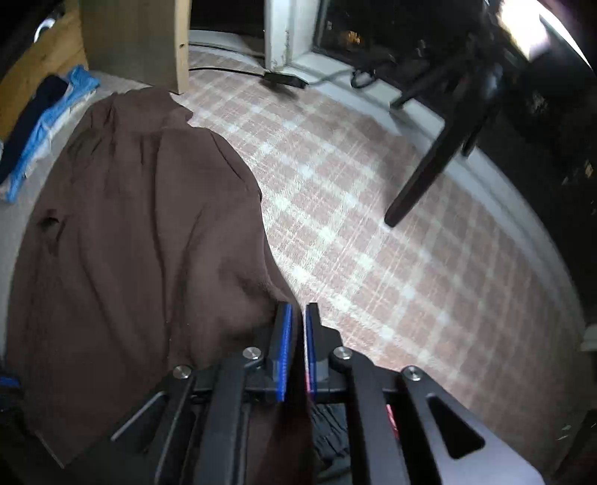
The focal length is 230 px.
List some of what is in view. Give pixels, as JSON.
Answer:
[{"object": "black tripod leg", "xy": [429, 175]}, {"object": "wooden board", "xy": [138, 41]}]

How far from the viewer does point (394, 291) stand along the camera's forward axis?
0.611ft

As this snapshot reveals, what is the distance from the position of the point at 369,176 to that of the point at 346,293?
4.67 inches

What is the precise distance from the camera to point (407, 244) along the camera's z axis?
7.85 inches

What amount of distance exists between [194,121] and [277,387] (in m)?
0.270

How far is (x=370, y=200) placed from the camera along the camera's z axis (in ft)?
0.684

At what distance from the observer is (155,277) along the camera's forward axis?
13.8 cm

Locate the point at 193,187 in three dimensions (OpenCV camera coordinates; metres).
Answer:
(-0.081, -0.047, 0.160)

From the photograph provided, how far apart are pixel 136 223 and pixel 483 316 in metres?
0.348

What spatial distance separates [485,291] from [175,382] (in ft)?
0.944

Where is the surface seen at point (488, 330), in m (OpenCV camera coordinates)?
(0.216, 0.093, 0.181)

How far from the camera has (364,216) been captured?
8.02 inches

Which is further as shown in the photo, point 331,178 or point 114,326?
point 331,178

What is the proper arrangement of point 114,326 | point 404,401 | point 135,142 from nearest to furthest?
point 404,401
point 114,326
point 135,142

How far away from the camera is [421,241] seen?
0.661 feet

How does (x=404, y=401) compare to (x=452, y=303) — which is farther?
(x=452, y=303)

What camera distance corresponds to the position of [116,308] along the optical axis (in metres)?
0.124

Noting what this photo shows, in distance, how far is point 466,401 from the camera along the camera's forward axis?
157mm
